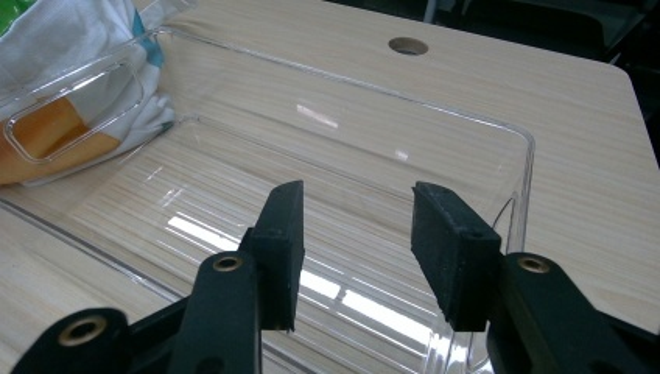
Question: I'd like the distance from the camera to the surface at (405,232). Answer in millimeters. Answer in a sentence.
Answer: The distance between the lens and the surface at (405,232) is 225 mm.

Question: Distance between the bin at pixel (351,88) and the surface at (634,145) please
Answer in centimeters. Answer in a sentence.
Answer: Going straight from the bin at pixel (351,88) to the surface at (634,145) covers 26.4 cm.

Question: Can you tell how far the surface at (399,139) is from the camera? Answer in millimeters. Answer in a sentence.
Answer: The z-distance from the camera to the surface at (399,139) is 292 mm.

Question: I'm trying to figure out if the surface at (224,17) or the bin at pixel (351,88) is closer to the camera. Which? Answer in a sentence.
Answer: Out of the surface at (224,17) and the bin at pixel (351,88), closest to the camera is the bin at pixel (351,88).

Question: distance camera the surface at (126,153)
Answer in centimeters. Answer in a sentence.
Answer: The surface at (126,153) appears at a camera distance of 26.5 cm.

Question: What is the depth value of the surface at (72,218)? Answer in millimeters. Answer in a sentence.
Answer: The range from the camera to the surface at (72,218) is 221 mm.

